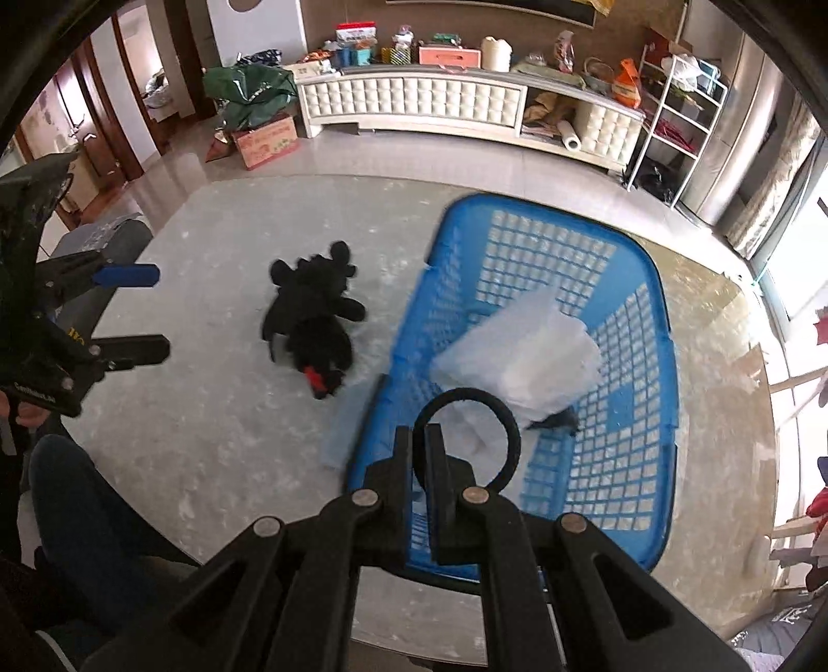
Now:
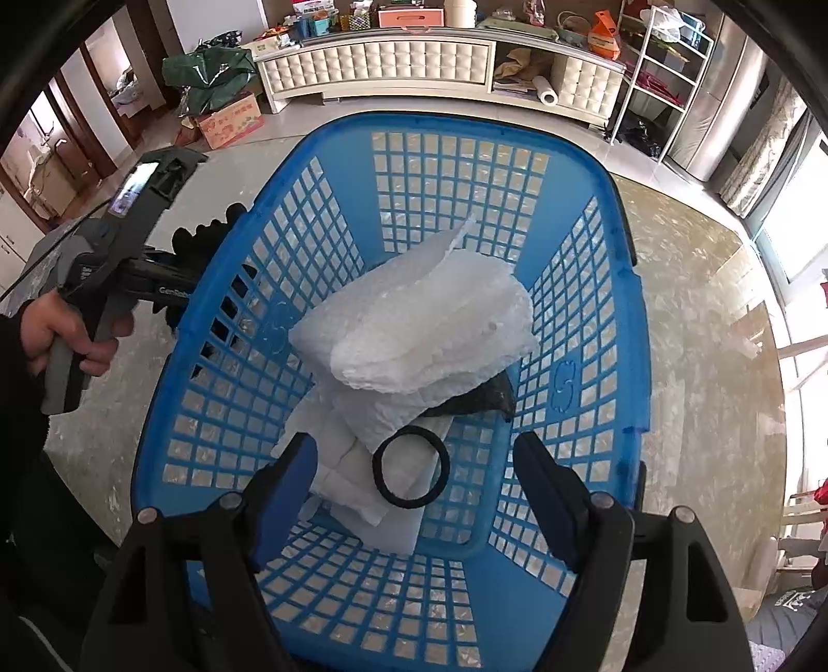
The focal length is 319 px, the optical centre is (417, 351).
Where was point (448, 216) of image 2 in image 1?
[535, 280]
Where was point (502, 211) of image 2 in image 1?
[575, 280]
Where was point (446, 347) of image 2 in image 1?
[556, 380]
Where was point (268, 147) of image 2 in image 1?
[343, 182]
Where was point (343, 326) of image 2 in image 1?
[498, 363]
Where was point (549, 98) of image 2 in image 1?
[573, 144]
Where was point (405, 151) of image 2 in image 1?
[516, 230]
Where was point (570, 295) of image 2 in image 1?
[623, 347]
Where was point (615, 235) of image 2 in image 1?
[659, 313]
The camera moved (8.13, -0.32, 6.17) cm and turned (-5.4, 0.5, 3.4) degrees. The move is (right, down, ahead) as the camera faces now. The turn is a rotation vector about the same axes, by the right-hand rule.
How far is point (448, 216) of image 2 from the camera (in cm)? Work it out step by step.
Same point in image 1: (535, 280)
Lens distortion: too large to triangulate
Estimated depth: about 21.2 cm
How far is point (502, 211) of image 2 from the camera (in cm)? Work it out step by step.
Same point in image 1: (575, 280)
Lens distortion: too large to triangulate
Estimated depth: about 19.6 cm
